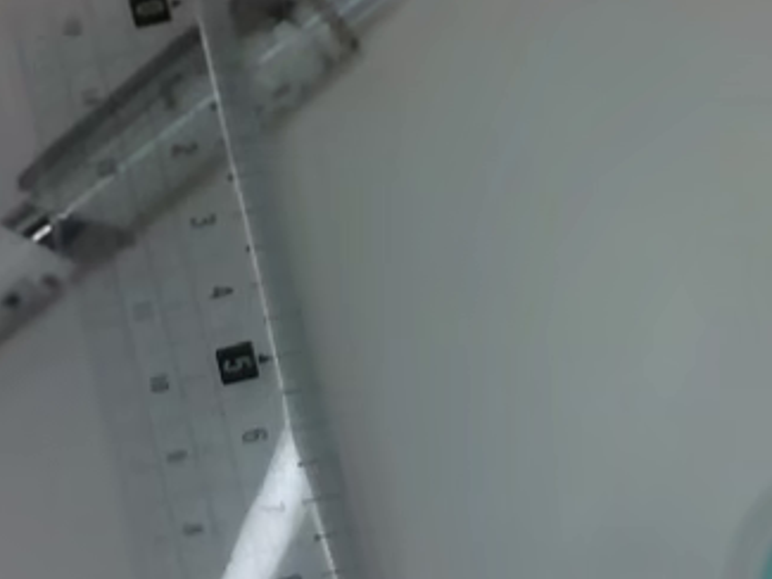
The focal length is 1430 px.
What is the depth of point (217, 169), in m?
0.20
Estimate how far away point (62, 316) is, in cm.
20.0
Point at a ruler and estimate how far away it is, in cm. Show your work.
Position in the image: (243, 542)
Edge pixels: (118, 459), (324, 413)
Apparent size = √((324 − 118)² + (459 − 413)²) = 211 px
Physical size ≈ 2.9 cm
Distance = focal length × physical size / apparent size = 1430 × 2.9 / 211 = 19.7 cm
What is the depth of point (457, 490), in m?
0.20
